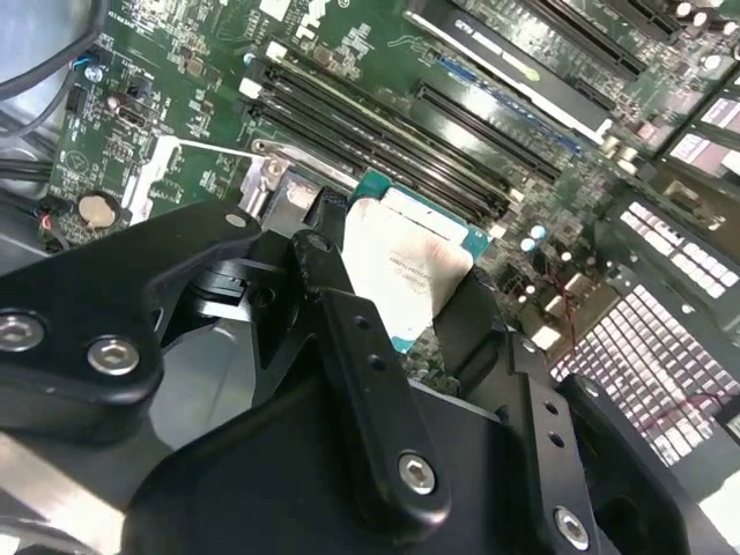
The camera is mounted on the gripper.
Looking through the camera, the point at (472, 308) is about 14 centimeters away.
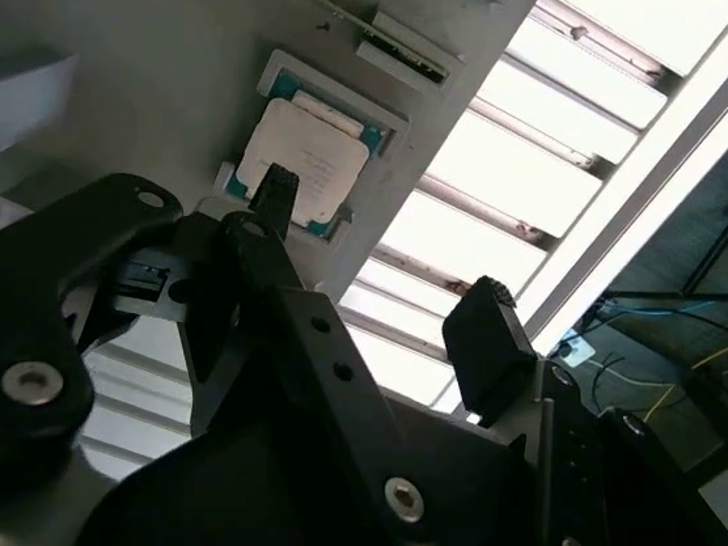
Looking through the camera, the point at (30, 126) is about 19 centimeters away.
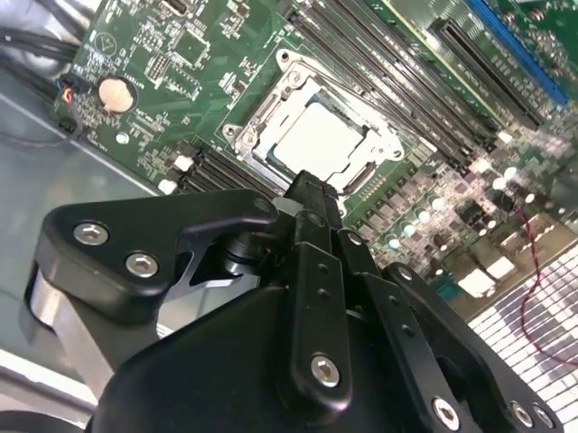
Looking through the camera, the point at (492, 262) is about 25 centimeters away.
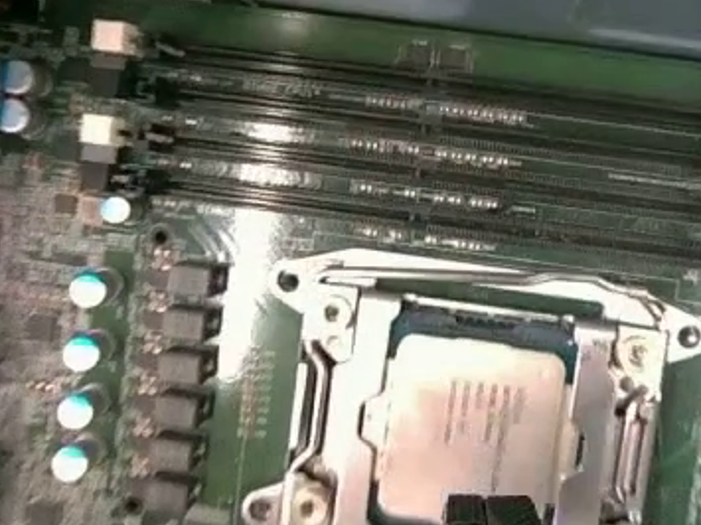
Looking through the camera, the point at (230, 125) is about 19 centimeters away.
